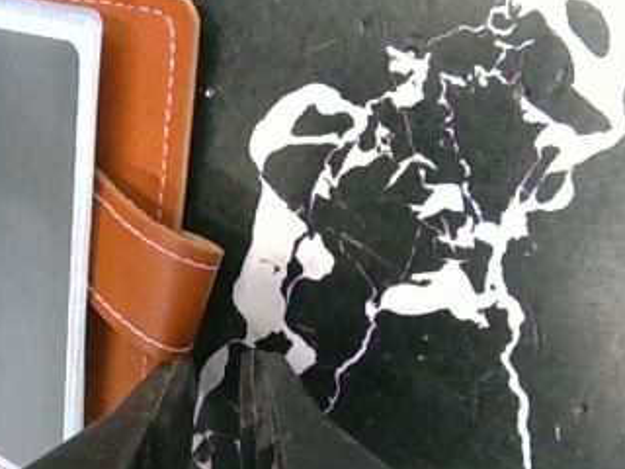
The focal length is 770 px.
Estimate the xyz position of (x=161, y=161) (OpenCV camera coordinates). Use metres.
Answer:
(-0.027, -0.013, 0.137)

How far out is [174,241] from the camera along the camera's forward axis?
12.9cm

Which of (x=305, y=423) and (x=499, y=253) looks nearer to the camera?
(x=305, y=423)

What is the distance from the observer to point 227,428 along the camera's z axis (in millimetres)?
157

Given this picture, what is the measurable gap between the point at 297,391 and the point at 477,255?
4.1 cm

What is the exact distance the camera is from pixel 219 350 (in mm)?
153

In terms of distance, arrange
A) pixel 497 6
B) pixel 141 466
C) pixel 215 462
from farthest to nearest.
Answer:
pixel 215 462 > pixel 497 6 > pixel 141 466

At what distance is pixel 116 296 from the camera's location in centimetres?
13.4

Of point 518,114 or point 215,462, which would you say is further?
point 215,462

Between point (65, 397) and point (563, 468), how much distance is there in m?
0.094

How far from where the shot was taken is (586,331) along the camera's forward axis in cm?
13.4

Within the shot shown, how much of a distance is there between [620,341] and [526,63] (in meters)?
0.049

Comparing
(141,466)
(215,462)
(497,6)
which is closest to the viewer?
(141,466)

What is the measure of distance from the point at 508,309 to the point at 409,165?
3.1cm

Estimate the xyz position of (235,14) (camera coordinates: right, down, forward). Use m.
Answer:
(-0.014, -0.039, 0.138)

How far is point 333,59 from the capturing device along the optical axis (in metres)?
0.135

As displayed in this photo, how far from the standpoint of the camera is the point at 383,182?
138 mm

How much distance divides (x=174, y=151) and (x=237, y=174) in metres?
0.013

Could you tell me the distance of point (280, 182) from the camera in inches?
5.60

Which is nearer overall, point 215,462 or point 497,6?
point 497,6

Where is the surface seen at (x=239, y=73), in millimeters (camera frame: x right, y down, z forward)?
(-13, -29, 140)

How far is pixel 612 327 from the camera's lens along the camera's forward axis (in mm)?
133
